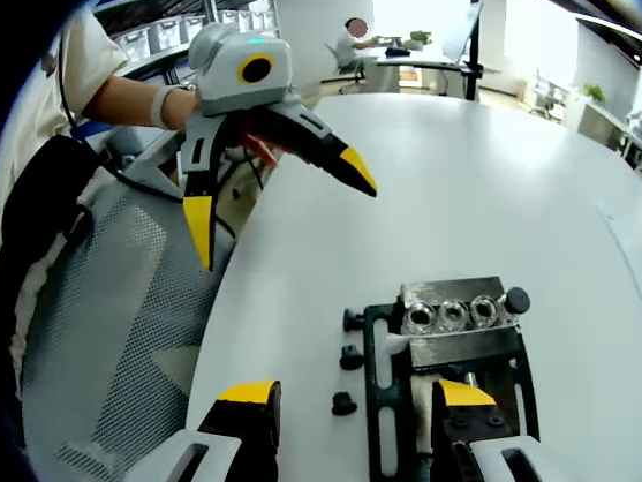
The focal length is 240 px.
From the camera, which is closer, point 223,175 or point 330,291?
point 330,291

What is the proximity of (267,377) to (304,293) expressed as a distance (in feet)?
0.27

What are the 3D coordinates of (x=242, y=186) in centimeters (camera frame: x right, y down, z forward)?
(-59.2, -41.7, 174.7)

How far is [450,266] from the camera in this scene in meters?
0.21

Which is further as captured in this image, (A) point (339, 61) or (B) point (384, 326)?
(A) point (339, 61)

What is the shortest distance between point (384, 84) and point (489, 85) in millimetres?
2968

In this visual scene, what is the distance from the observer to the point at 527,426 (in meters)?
0.09

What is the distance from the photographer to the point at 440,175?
11.82 inches

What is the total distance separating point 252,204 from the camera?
61.62 inches

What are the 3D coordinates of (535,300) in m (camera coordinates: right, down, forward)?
(0.203, 0.052, 0.162)

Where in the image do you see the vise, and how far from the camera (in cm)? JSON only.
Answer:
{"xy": [380, 426], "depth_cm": 13.2}

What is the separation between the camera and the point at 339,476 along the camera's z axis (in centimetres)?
11.2

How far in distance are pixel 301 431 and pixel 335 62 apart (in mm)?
4267

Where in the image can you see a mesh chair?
(120, 322)

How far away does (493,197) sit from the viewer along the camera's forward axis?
0.848 ft

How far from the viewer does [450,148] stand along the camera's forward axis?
34.8cm

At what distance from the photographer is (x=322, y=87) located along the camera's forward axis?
3.67m

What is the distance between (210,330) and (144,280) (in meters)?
0.09

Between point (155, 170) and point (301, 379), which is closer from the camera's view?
point (301, 379)
